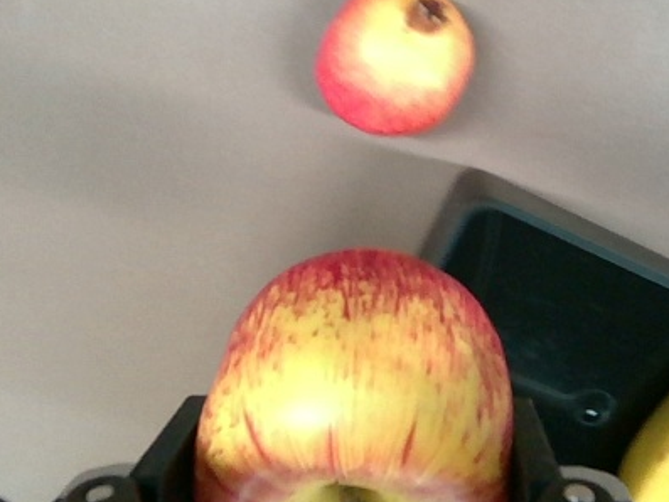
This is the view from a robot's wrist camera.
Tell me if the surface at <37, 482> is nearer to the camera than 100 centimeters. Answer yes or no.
yes
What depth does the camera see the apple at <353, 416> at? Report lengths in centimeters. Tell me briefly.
The depth of the apple at <353, 416> is 12.0 centimeters.
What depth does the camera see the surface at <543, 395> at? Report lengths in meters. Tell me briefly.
From where the picture was taken, the surface at <543, 395> is about 0.427 meters away.
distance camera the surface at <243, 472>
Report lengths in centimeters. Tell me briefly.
Looking through the camera, the surface at <243, 472> is about 12.6 centimeters away.
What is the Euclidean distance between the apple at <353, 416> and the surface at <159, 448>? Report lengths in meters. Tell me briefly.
Taking depth into account, the apple at <353, 416> and the surface at <159, 448> are 0.043 meters apart.
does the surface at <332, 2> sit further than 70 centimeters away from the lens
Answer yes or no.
no
